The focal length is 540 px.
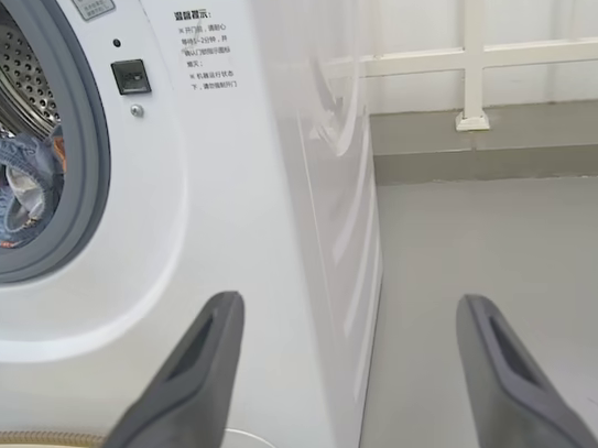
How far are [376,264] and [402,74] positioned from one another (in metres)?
0.578

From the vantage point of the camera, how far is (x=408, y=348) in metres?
0.768

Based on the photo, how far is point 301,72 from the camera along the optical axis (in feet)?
1.344

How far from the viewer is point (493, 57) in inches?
46.29

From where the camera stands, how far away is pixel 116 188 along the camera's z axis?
425 mm

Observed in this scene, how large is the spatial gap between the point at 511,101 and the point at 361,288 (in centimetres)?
86.9

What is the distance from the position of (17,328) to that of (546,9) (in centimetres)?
115.9

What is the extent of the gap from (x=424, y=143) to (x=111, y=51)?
3.064 feet

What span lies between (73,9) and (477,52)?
39.57 inches

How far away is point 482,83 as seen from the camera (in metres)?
1.202

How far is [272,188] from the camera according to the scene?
0.373 metres

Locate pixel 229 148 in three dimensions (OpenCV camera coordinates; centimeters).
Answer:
(-4.5, -4.9, 36.4)

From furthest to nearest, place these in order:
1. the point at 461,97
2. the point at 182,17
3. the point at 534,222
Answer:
the point at 461,97 → the point at 534,222 → the point at 182,17

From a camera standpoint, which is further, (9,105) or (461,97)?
(461,97)

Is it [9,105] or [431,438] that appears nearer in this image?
[431,438]

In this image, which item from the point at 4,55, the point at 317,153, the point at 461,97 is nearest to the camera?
the point at 317,153

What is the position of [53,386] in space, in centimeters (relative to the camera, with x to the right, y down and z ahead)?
(-24.1, 16.1, 53.4)

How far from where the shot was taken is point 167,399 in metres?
0.079

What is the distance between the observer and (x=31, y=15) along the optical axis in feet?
1.191

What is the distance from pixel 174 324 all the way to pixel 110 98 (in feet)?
0.613

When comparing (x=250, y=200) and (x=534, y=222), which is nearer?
(x=250, y=200)

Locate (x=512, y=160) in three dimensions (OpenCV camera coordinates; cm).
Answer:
(45.8, -13.7, 114.0)

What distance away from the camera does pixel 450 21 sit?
3.943ft
